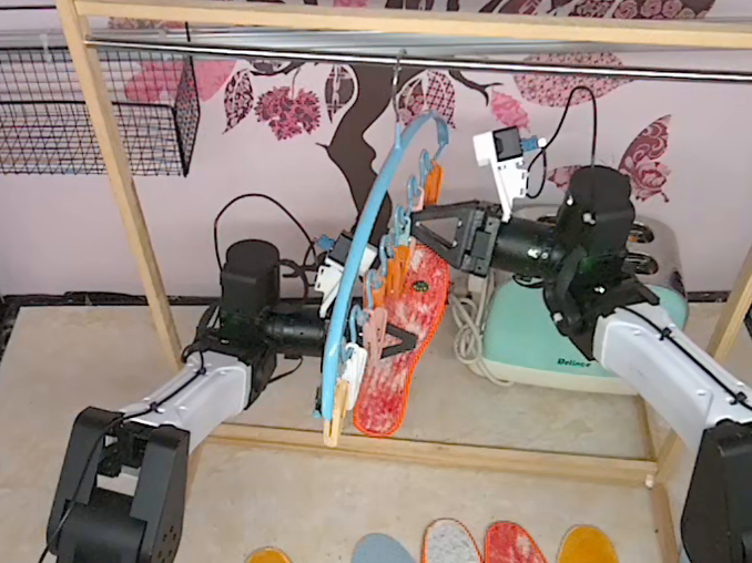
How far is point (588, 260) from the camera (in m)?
0.767
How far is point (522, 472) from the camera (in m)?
1.051
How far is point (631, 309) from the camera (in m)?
0.724
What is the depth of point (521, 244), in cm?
81.0
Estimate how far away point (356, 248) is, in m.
0.623
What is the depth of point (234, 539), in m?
0.993
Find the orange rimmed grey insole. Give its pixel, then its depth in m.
(451, 559), 0.956 m
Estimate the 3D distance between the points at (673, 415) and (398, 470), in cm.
44.2
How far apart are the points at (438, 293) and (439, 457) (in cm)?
24.5
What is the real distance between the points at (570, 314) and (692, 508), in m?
0.220
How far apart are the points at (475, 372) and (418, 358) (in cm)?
23.9
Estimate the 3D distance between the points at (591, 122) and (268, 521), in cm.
58.9
